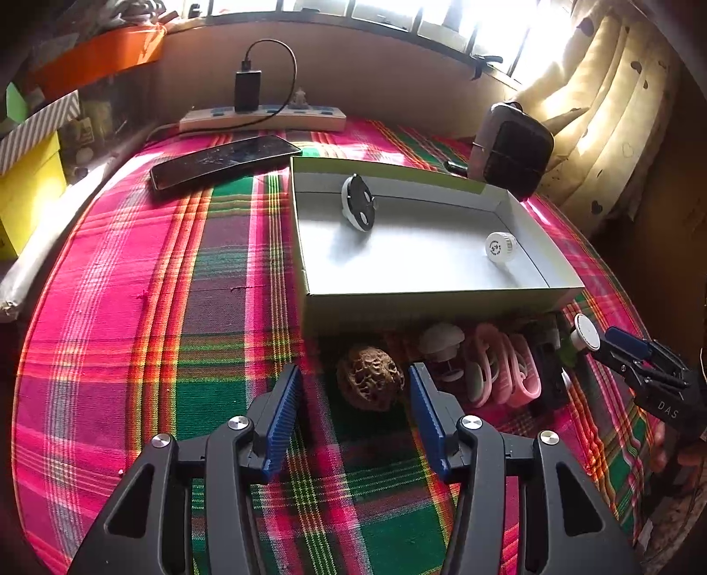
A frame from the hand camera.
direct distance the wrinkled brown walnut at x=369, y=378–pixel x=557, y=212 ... 53 cm
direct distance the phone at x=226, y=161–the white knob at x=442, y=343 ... 25 cm
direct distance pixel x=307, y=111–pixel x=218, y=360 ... 39 cm
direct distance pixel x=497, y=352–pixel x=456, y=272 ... 8 cm
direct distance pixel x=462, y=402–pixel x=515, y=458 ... 8 cm
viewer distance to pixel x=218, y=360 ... 12 cm
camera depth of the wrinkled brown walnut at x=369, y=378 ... 11 cm
